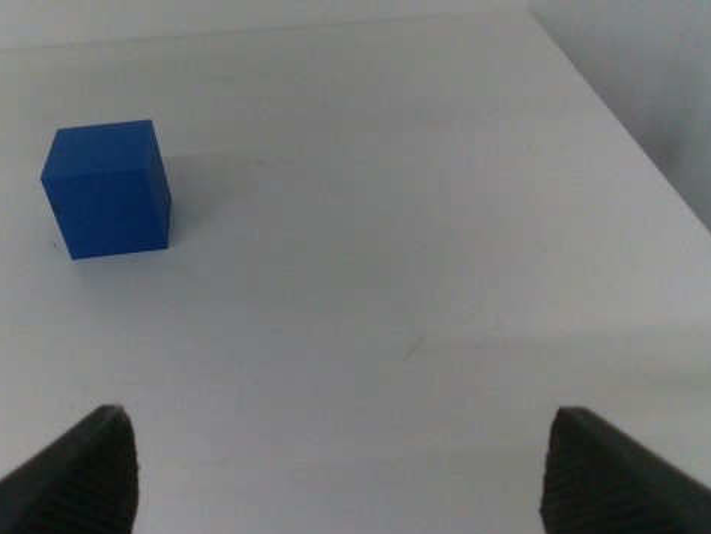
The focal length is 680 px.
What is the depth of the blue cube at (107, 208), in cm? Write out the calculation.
Real size ≈ 7.0 cm
Opposite edges: (98, 125), (113, 254)
Size in the image = √((113 - 98)² + (254 - 125)²) = 130 px
Distance from the camera = focal length × real size / size in the image = 680 × 7.0 / 130 = 36.6 cm
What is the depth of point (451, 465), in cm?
25.9
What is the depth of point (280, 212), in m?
0.39
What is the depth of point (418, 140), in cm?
44.3
